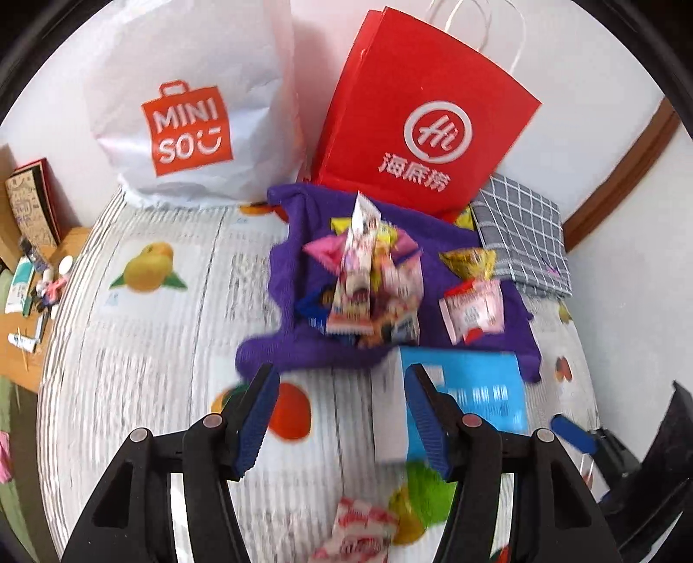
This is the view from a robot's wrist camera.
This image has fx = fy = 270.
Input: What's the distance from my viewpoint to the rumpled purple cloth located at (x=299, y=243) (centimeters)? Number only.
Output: 25
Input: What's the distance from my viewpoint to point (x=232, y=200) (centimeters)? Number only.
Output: 29
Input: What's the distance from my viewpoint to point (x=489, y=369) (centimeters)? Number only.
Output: 22
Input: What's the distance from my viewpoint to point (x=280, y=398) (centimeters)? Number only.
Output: 21
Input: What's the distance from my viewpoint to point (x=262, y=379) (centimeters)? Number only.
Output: 10
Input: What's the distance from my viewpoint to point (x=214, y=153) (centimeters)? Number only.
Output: 21
